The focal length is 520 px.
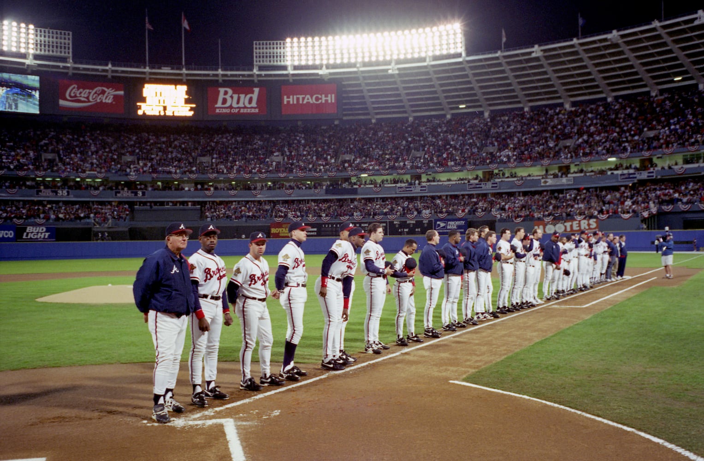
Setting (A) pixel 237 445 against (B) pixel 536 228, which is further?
(B) pixel 536 228

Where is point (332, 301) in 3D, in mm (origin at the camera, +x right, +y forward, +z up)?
(-333, 8695, -1188)

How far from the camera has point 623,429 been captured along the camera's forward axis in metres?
5.87

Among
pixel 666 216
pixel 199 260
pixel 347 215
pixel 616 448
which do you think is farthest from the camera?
pixel 347 215

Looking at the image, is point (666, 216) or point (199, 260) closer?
point (199, 260)

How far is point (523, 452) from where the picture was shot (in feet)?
17.3

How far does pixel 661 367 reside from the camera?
27.9 feet

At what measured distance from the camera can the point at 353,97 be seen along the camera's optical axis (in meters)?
58.8

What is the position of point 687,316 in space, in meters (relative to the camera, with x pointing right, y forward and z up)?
(8.61, 13.29, -2.21)

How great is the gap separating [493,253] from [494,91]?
4362cm

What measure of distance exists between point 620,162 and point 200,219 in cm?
4242

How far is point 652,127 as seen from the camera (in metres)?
48.7

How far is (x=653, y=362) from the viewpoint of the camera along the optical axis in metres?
8.89

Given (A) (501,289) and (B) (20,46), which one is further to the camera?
(B) (20,46)

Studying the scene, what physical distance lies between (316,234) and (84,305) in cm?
3401

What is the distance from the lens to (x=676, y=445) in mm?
5383

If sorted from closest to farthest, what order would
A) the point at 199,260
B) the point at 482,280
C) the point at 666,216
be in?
the point at 199,260
the point at 482,280
the point at 666,216

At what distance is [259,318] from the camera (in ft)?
25.3

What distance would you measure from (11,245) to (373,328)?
142ft

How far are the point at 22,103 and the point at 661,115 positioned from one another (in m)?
60.5

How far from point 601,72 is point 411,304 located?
47509mm

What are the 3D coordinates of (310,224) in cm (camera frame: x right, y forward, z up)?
(-408, 5147, 62)

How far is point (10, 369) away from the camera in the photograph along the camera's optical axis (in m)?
9.40
